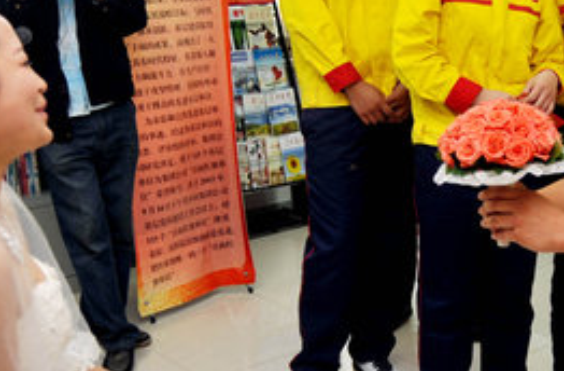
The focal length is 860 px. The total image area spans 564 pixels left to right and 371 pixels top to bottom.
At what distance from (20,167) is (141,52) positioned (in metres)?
0.76

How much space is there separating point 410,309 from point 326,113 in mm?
1187

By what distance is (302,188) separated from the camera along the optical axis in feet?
15.6

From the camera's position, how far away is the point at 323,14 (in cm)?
254

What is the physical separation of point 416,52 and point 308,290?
0.82 meters

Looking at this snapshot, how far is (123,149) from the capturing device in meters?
3.18

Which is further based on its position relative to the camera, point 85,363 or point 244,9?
point 244,9

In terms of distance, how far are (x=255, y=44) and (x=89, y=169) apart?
4.39ft

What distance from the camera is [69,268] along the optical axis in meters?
3.88

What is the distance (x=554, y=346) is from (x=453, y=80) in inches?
38.5

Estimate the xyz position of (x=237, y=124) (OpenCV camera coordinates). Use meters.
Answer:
(-0.20, -0.29, 4.20)

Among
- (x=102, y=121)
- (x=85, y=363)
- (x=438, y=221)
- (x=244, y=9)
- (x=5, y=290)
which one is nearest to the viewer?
(x=5, y=290)

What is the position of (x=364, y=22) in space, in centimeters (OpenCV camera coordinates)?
(25, -48, 258)

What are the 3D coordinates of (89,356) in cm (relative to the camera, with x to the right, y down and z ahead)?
(-33, 30, 152)

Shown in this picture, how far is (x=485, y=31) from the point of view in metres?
2.33

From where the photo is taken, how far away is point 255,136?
421 centimetres

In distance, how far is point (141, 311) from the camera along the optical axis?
346 centimetres

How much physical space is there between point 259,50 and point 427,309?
2043 mm

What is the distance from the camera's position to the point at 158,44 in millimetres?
3383

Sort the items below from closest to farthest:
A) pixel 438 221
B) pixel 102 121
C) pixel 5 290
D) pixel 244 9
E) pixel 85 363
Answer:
pixel 5 290, pixel 85 363, pixel 438 221, pixel 102 121, pixel 244 9

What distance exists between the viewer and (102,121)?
309 cm

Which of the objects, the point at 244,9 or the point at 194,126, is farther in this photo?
the point at 244,9

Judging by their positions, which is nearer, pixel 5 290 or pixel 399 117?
pixel 5 290
